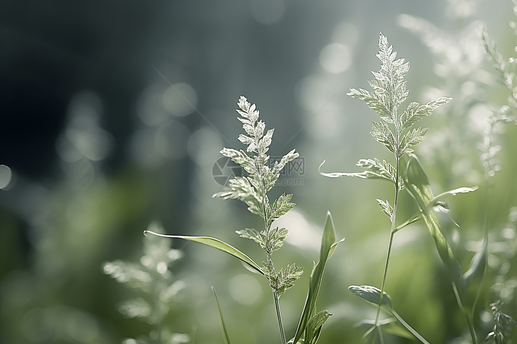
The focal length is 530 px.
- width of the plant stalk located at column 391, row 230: 0.3 cm
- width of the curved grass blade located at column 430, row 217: 1.2 cm
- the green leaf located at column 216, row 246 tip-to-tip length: 10.6 cm
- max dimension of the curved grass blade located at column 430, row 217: 13.9 cm
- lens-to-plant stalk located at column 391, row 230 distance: 48.0 cm
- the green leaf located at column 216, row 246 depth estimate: 45.1 cm
